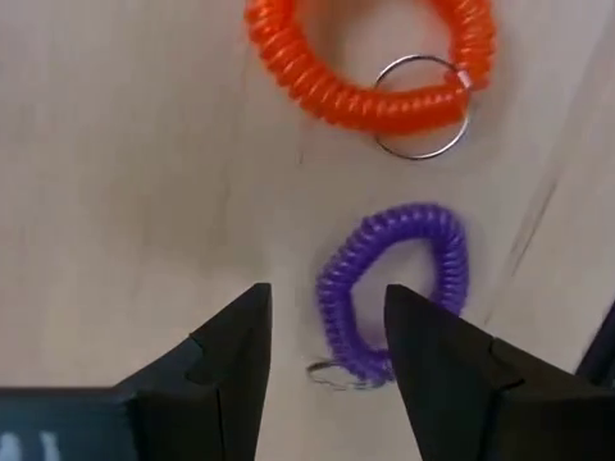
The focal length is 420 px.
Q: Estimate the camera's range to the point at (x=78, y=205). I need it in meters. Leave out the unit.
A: 0.103
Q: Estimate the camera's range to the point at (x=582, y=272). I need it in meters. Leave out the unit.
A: 0.152
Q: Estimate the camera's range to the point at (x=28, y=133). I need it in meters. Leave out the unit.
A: 0.095
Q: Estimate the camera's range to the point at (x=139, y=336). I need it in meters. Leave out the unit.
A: 0.121
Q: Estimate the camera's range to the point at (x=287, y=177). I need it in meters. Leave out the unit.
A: 0.113
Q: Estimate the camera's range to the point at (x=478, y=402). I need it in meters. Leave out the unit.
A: 0.064
